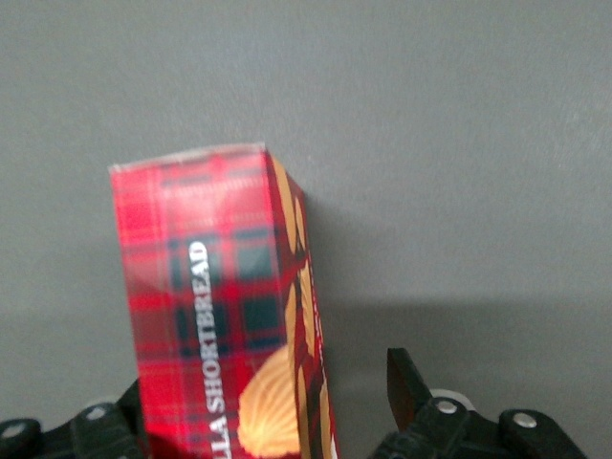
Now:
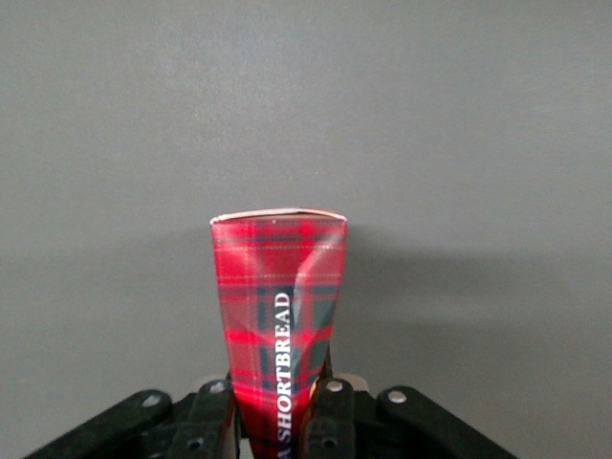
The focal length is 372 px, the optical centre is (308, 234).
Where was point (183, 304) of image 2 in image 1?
[111, 366]
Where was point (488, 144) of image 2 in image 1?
[566, 107]
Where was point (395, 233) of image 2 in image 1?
[435, 246]
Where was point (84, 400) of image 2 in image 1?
out of view
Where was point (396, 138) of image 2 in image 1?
[428, 103]
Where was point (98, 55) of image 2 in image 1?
out of view
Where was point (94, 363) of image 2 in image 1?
out of view
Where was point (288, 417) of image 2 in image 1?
moved
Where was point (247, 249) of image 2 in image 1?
moved
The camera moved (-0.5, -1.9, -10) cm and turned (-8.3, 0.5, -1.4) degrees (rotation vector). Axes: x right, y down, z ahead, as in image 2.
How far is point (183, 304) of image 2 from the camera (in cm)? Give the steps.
Match in image 1: (111, 366)
Lens distortion: small
Corrected for the turn = (111, 366) rotated by (8.3, -0.5, 1.4) degrees = (112, 304)
Parallax in x = 112 − 183 = -71 px
Pixels from centre = 112 − 308 = -196 px
Depth = (focal length × move right − pixels from centre × move ahead) ÷ parallax = (372 × (-0.5) − (-196) × (-10)) ÷ (-71) = (-186 − 1960) ÷ (-71) = -2146 ÷ (-71) = 30.2 cm
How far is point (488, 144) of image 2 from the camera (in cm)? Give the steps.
Match in image 1: (566, 107)
Lens distortion: small
Corrected for the turn = (566, 107) rotated by (8.3, -0.5, 1.4) degrees = (581, 51)
Parallax in x = 581 − 488 = 93 px
Pixels from centre = 581 − 308 = 273 px
Depth = (focal length × move right − pixels from centre × move ahead) ÷ parallax = (372 × (-0.5) − 273 × (-10)) ÷ 93 = (-186 − (-2730)) ÷ 93 = 2544 ÷ 93 = 27.4 cm
